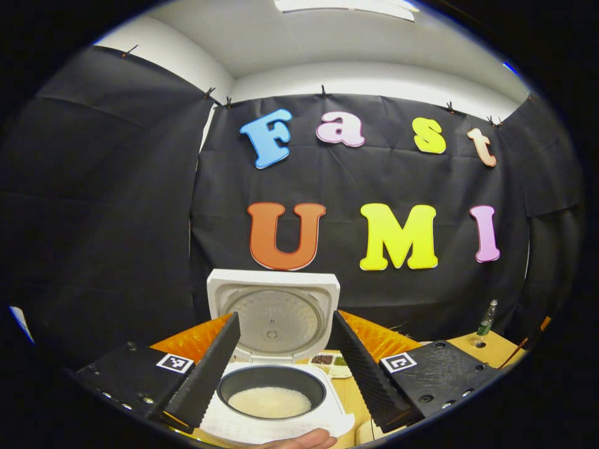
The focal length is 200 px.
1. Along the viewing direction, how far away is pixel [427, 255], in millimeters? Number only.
699
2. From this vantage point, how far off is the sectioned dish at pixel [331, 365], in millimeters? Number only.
486
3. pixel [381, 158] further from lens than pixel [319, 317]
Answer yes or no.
Yes
